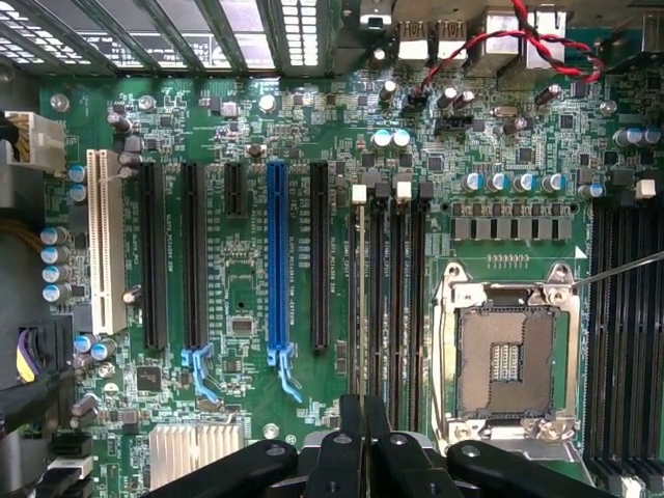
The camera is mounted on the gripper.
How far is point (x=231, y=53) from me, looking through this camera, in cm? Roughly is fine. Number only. 18
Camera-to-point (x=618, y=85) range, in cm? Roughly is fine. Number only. 21
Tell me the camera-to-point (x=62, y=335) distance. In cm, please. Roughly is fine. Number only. 20
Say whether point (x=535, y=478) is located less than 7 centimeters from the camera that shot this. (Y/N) N
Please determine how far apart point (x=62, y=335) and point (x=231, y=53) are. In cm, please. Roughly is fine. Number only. 16
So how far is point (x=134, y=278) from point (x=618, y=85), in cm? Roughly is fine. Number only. 26
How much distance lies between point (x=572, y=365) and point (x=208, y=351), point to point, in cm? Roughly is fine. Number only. 19
